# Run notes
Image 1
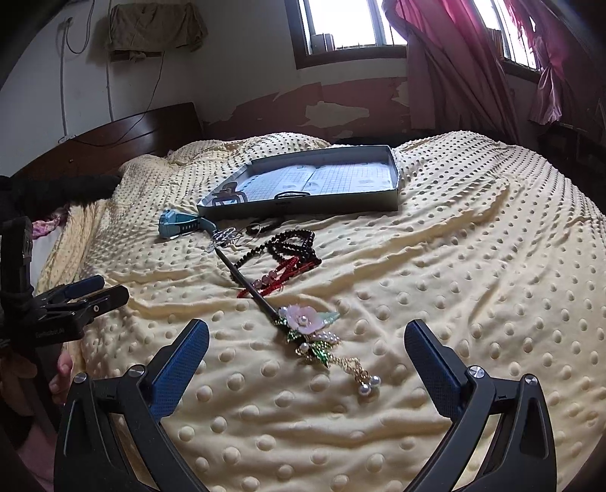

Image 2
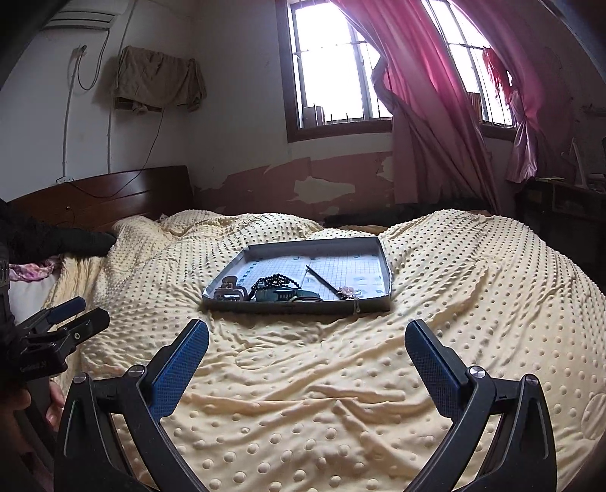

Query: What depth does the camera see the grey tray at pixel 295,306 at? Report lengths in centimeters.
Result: 36.7 centimeters
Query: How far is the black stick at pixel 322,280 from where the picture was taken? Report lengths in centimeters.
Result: 46.9 centimeters
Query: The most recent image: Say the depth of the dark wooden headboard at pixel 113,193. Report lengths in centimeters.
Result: 101.0 centimeters
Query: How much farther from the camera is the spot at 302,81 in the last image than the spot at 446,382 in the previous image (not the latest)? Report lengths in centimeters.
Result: 119.5 centimeters
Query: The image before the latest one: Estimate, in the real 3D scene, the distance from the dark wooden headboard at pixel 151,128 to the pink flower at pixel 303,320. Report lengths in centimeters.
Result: 162.5 centimeters
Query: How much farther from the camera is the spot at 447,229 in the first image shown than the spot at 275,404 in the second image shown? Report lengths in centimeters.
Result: 3.5 centimeters
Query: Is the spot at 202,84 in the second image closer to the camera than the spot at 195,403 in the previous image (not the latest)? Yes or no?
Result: no
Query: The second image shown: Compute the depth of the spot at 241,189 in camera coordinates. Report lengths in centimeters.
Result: 156.0 centimeters
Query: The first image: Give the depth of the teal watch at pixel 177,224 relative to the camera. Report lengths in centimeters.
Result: 33.3 centimeters
